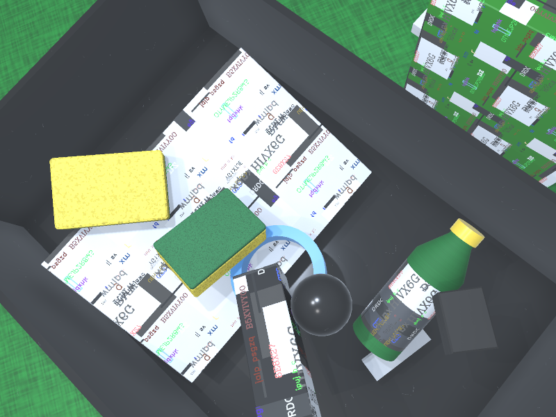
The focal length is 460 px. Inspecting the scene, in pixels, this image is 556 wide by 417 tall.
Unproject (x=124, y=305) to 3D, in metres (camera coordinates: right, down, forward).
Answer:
(-0.165, 0.104, 0.495)

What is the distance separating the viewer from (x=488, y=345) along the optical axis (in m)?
0.40

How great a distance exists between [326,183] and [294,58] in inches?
5.95

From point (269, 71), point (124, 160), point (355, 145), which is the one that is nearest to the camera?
point (124, 160)

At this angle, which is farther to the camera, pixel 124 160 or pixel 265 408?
pixel 124 160

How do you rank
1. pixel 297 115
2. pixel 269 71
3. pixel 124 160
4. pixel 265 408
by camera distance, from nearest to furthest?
pixel 265 408 → pixel 124 160 → pixel 297 115 → pixel 269 71

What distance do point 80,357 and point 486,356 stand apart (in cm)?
43.6

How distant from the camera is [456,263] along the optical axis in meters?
0.44

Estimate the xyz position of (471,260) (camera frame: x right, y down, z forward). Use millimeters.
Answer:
(231, 63, 552)

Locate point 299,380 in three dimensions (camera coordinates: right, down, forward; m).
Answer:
(0.017, 0.141, 0.380)

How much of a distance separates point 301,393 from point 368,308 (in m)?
0.15

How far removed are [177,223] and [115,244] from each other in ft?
0.22

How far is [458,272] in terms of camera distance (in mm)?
445

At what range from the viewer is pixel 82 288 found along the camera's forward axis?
19.16 inches

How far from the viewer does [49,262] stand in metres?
0.48

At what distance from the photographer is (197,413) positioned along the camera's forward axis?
53.4 cm

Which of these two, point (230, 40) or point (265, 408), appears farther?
point (230, 40)

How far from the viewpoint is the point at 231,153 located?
20.04 inches

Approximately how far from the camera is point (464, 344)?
0.40m

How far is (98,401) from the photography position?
0.40 metres

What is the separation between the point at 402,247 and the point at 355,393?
7.07 inches

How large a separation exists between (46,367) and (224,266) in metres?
0.32

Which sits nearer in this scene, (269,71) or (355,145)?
(355,145)
